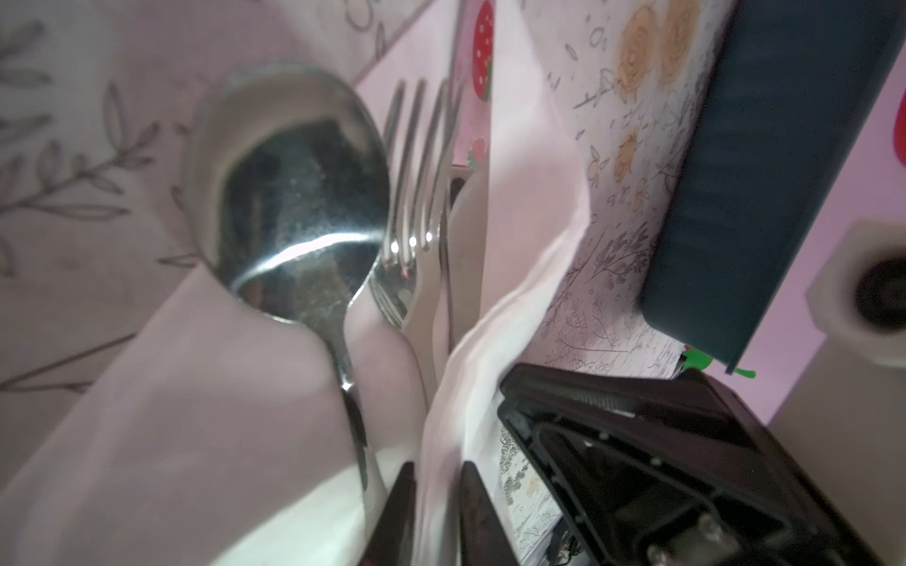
If a person carried the fork near (407, 276) to the spoon near (288, 183), would they be moving it farther from the camera or closer to the camera?
Options: closer | farther
Answer:
closer
Going by the picture alone, is the spoon near (288, 183) up or down from the fork near (407, 276)? One word.
Options: down | up
Answer:
up
If the spoon near (288, 183) stays perfectly still, does the gripper have to move to the right to line up with it?
Options: Yes | No
Answer:
No
